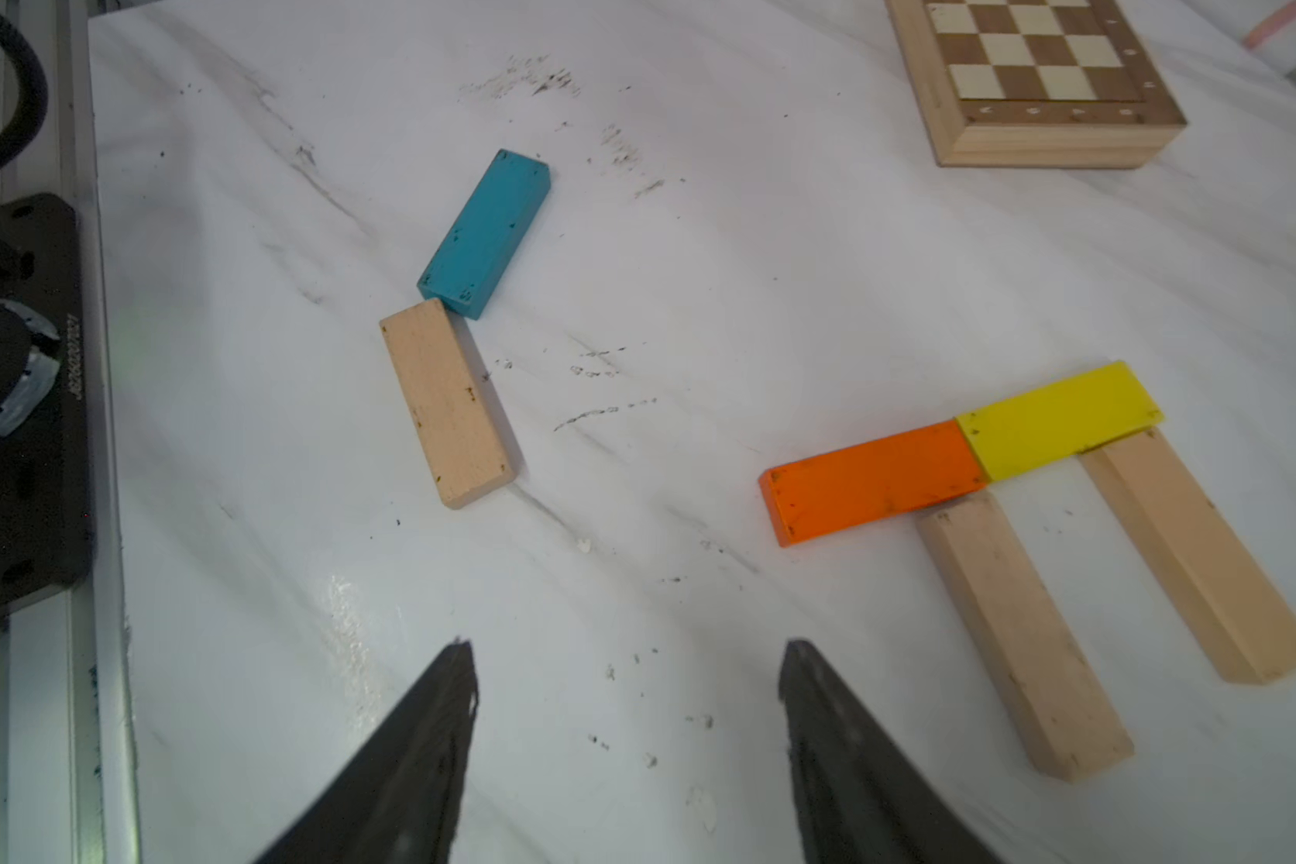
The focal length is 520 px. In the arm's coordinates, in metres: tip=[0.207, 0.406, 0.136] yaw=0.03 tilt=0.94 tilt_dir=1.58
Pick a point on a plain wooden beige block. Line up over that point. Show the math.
Plain wooden beige block: pixel (1068, 723)
Going straight down, the gripper lands at: (617, 673)
Offset right in the picture ≈ 0.163 m
Offset up in the picture ≈ -0.014 m
Picture right, in the arm's axes = (cos(yaw), sin(yaw)) = (cos(0.03), sin(0.03)) = (1.000, 0.030)
Picture up, in the arm's axes = (-sin(yaw), cos(yaw)) = (-0.030, 1.000)
Move = offset right × picture right + offset up × picture up = 0.163 × (1.000, 0.030) + (-0.014) × (-0.030, 1.000) = (0.163, -0.009) m
New position = tip + move = (0.207, 0.406) + (0.163, -0.009) = (0.370, 0.397) m
Distance to move = √(0.163² + (-0.009)²) = 0.163 m
Lined up before moving (within 0.02 m)? 0.163 ≥ 0.02, so no
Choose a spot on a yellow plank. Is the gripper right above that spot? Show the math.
Yellow plank: pixel (1088, 410)
Going straight down, the gripper lands at: (617, 673)
Offset right in the picture ≈ 0.211 m
Offset up in the picture ≈ 0.100 m
Picture right, in the arm's axes = (cos(yaw), sin(yaw)) = (cos(0.03), sin(0.03)) = (1.000, 0.030)
Picture up, in the arm's axes = (-sin(yaw), cos(yaw)) = (-0.030, 1.000)
Move = offset right × picture right + offset up × picture up = 0.211 × (1.000, 0.030) + 0.100 × (-0.030, 1.000) = (0.208, 0.106) m
New position = tip + move = (0.207, 0.406) + (0.208, 0.106) = (0.415, 0.512) m
Distance to move = √(0.208² + 0.106²) = 0.233 m
Lined up (within 0.02 m)? 0.233 ≥ 0.02, so no
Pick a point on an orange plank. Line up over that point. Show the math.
Orange plank: pixel (918, 468)
Going straight down, the gripper lands at: (617, 673)
Offset right in the picture ≈ 0.127 m
Offset up in the picture ≈ 0.073 m
Picture right, in the arm's axes = (cos(yaw), sin(yaw)) = (cos(0.03), sin(0.03)) = (1.000, 0.030)
Picture up, in the arm's axes = (-sin(yaw), cos(yaw)) = (-0.030, 1.000)
Move = offset right × picture right + offset up × picture up = 0.127 × (1.000, 0.030) + 0.073 × (-0.030, 1.000) = (0.125, 0.077) m
New position = tip + move = (0.207, 0.406) + (0.125, 0.077) = (0.332, 0.483) m
Distance to move = √(0.125² + 0.077²) = 0.147 m
Lined up before moving (within 0.02 m)? 0.147 ≥ 0.02, so no
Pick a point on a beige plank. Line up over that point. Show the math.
Beige plank: pixel (464, 452)
Going straight down, the gripper lands at: (617, 673)
Offset right in the picture ≈ -0.067 m
Offset up in the picture ≈ 0.077 m
Picture right, in the arm's axes = (cos(yaw), sin(yaw)) = (cos(0.03), sin(0.03)) = (1.000, 0.030)
Picture up, in the arm's axes = (-sin(yaw), cos(yaw)) = (-0.030, 1.000)
Move = offset right × picture right + offset up × picture up = -0.067 × (1.000, 0.030) + 0.077 × (-0.030, 1.000) = (-0.069, 0.075) m
New position = tip + move = (0.207, 0.406) + (-0.069, 0.075) = (0.138, 0.481) m
Distance to move = √((-0.069)² + 0.075²) = 0.102 m
Lined up before moving (within 0.02 m)? 0.102 ≥ 0.02, so no
